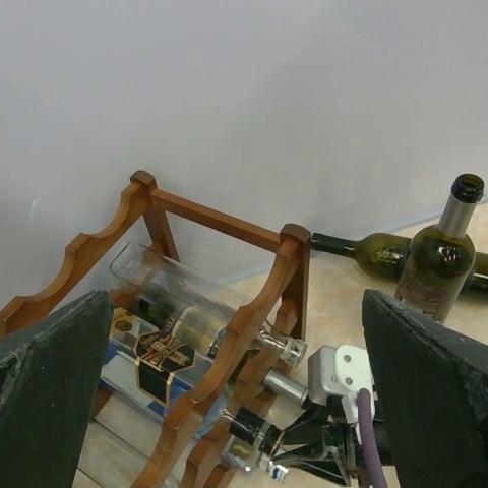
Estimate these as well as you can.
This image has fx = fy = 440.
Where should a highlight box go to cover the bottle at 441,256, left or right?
Right.

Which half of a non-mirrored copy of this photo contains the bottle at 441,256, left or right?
Right.

